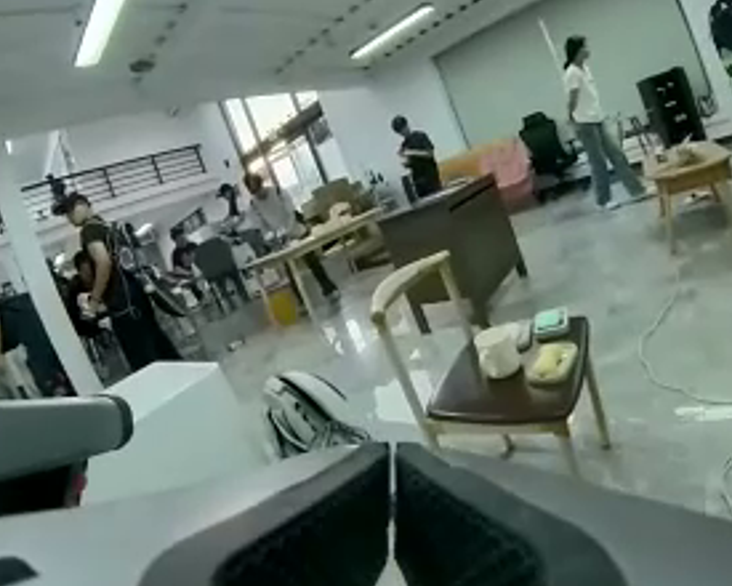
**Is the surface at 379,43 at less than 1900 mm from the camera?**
no

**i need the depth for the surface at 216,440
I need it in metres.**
~1.300 m

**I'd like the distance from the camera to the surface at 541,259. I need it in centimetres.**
~284.7 cm

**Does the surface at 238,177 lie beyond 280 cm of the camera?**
yes

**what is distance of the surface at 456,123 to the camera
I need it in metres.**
~4.932 m

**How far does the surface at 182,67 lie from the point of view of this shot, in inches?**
~142.9 in

